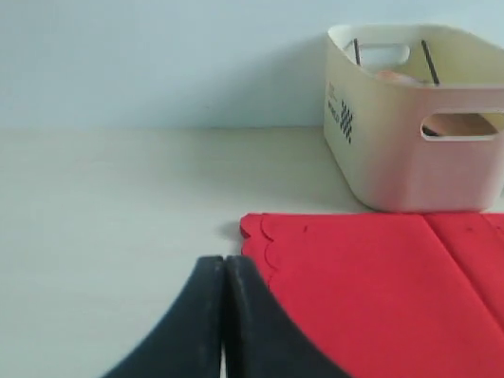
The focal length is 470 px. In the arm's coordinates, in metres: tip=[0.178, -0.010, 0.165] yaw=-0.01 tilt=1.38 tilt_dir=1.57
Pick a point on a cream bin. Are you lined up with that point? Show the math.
Cream bin: pixel (424, 120)
Where the gripper would land if lowered straight down: below the picture
Error right in the picture ≈ 0.180 m
Error up in the picture ≈ 0.304 m
Picture right, in the arm's axes = (cos(yaw), sin(yaw)) = (cos(-0.01), sin(-0.01)) = (1.000, -0.010)
Picture up, in the arm's axes = (-sin(yaw), cos(yaw)) = (0.010, 1.000)
Move = error right · picture right + error up · picture up = 0.180 · (1.000, -0.010) + 0.304 · (0.010, 1.000) = (0.183, 0.302) m
New position = tip + move = (0.178, -0.010) + (0.183, 0.302) = (0.361, 0.292) m
Distance to move = √(0.183² + 0.302²) = 0.353 m
Lined up (within 0.02 m)? 0.353 ≥ 0.02, so no
